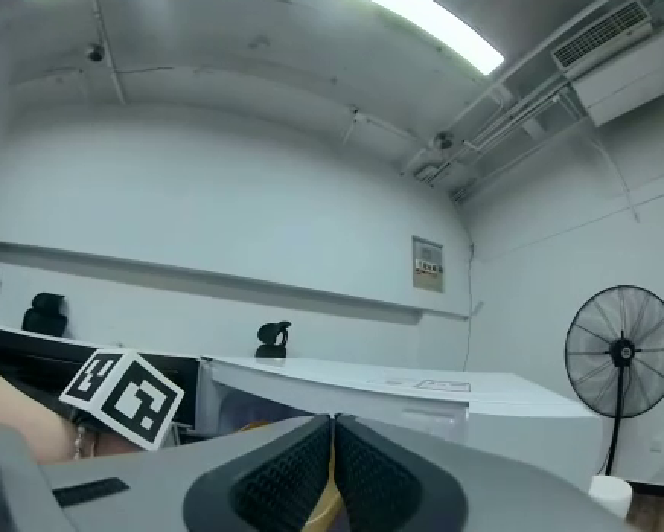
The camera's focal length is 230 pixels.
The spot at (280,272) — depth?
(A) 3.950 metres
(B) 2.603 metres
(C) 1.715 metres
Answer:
C
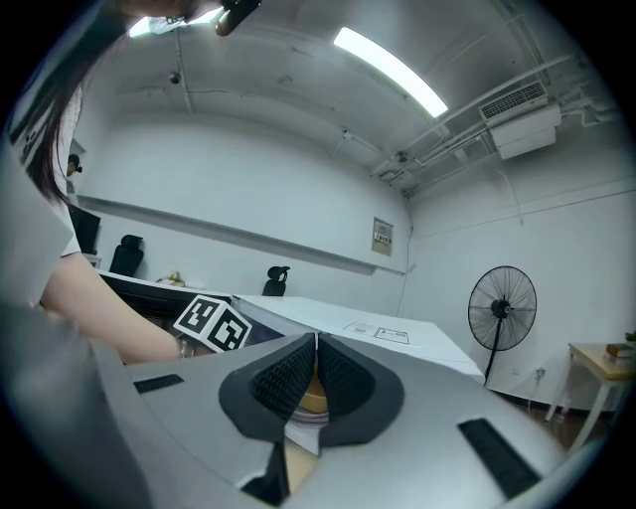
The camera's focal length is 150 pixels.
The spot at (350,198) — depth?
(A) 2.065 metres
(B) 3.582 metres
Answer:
A
